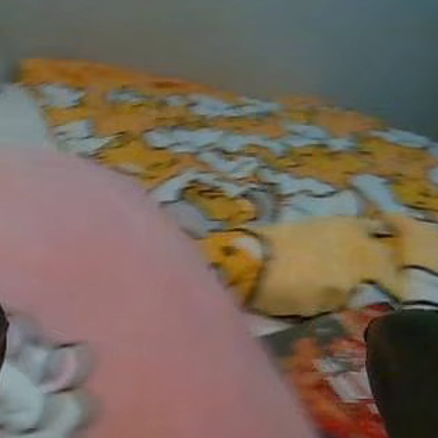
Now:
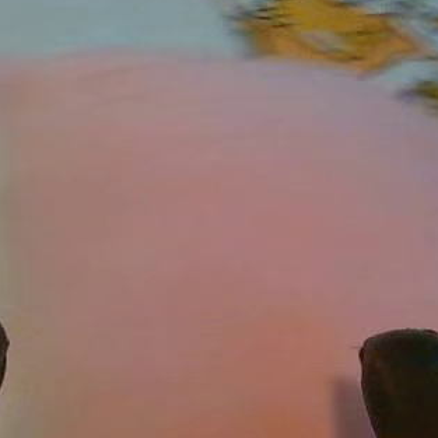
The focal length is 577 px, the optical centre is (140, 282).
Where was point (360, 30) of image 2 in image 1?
[161, 160]
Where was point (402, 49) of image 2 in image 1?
[186, 168]
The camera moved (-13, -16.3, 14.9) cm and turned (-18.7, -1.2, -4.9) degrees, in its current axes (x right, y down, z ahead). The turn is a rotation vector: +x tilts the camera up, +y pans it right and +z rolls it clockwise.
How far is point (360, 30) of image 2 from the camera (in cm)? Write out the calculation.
Same point in image 1: (161, 160)
Lens distortion: small
Corrected for the turn = (161, 160) rotated by (18.7, 1.2, 4.9) degrees = (198, -57)
Parallax in x = 198 - 360 = -162 px
Pixels from centre = 198 - 140 = 58 px
Depth = (focal length · move right - pixels from centre · move ahead) / parallax = (577 · (-13) - 58 · 14.9) / (-162) = (-7501 - 864.2) / (-162) = -8365.2 / (-162) = 51.6 cm
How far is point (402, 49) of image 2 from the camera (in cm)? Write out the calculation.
Same point in image 1: (186, 168)
Lens distortion: small
Corrected for the turn = (186, 168) rotated by (18.7, 1.2, 4.9) degrees = (225, -44)
Parallax in x = 225 - 402 = -177 px
Pixels from centre = 225 - 140 = 85 px
Depth = (focal length · move right - pixels from centre · move ahead) / parallax = (577 · (-13) - 85 · 14.9) / (-177) = (-7501 - 1266.5) / (-177) = -8767.5 / (-177) = 49.5 cm
